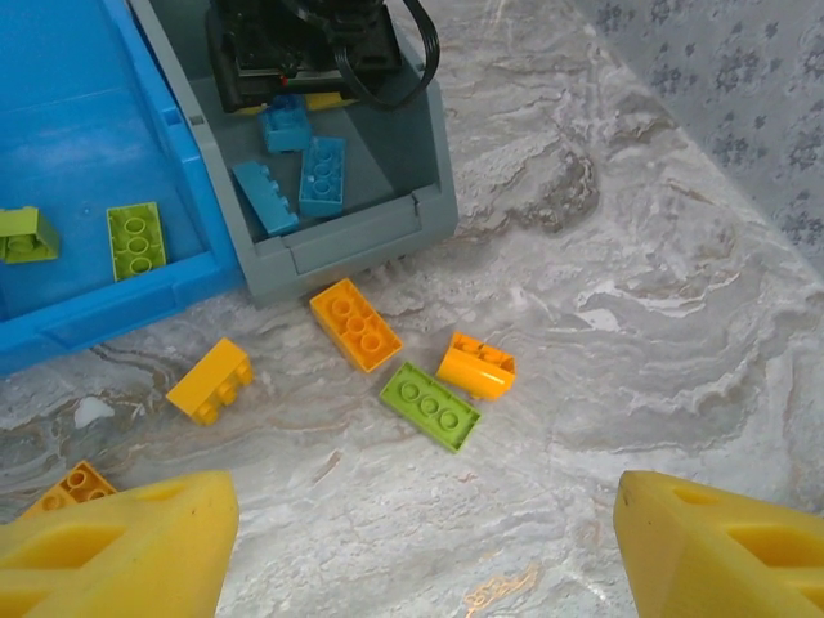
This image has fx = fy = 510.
Horizontally, the grey plastic bin @ [367, 222] is offset from the gripper to the left.
The distance between the lens and the grey plastic bin @ [367, 222] is 33.2 centimeters.
